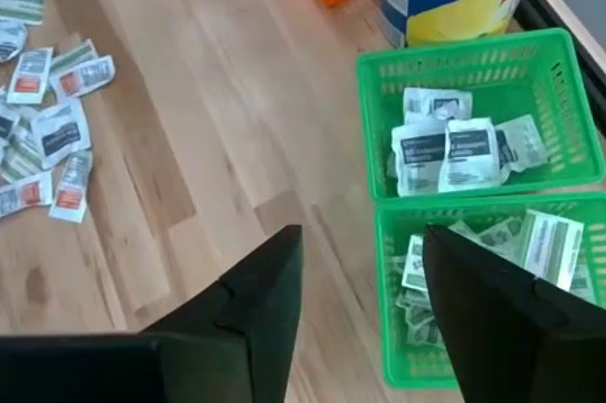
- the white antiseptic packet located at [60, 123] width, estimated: 5.1 cm
